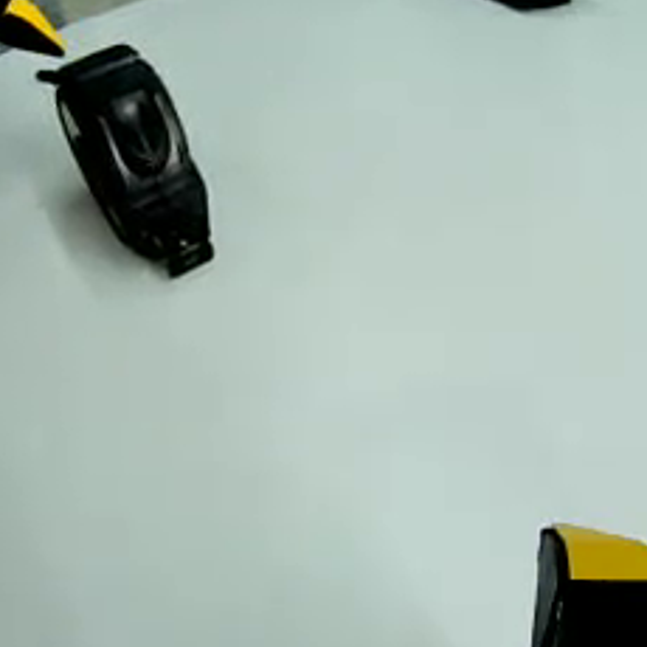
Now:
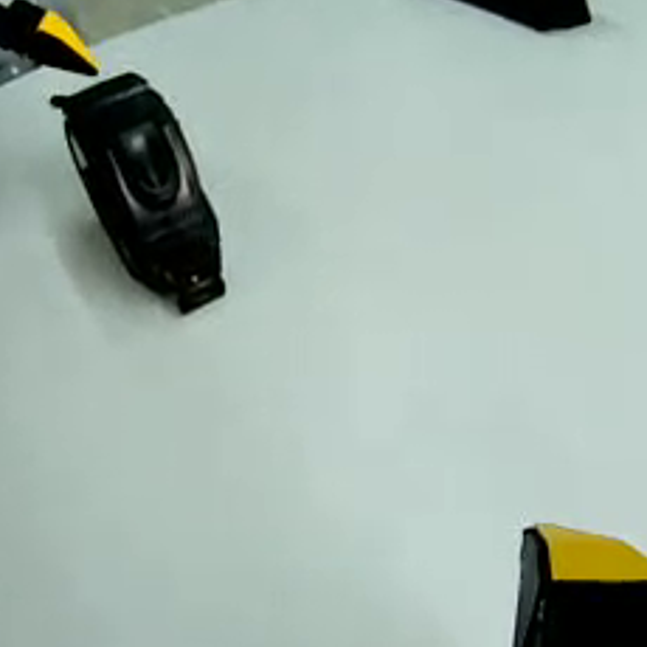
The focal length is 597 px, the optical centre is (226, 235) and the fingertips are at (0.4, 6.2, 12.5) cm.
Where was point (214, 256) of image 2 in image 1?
[202, 222]
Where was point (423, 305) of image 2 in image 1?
[407, 274]
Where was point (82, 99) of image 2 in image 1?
[72, 71]
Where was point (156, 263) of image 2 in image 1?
[145, 228]
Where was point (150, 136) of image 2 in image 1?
[141, 104]
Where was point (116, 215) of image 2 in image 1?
[106, 181]
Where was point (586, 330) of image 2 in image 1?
[567, 301]
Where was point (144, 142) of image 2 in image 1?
[136, 109]
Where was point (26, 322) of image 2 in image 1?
[16, 290]
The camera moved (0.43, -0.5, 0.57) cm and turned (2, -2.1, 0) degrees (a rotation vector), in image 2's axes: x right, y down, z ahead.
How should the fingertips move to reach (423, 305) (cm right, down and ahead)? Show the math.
Match in image 1: (407, 274)
Lens distortion: too large to triangulate
Depth ≈ 24.1 cm
Right of the camera ≈ 8.3 cm
Down from the camera ≈ 3.0 cm
Offset = (right, down, depth) - fingertips = (8.3, 3.0, 24.1) - (0.4, 6.2, 12.5) = (7.9, -3.2, 11.6) cm
Between the fingers? no
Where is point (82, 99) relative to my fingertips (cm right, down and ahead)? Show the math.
Match in image 1: (72, 71)
Lens distortion: too large to triangulate
Depth ≈ 27.4 cm
Right of the camera ≈ -6.9 cm
Down from the camera ≈ -6.5 cm
Offset = (right, down, depth) - fingertips = (-6.9, -6.5, 27.4) - (0.4, 6.2, 12.5) = (-7.3, -12.7, 14.9) cm
Between the fingers? no
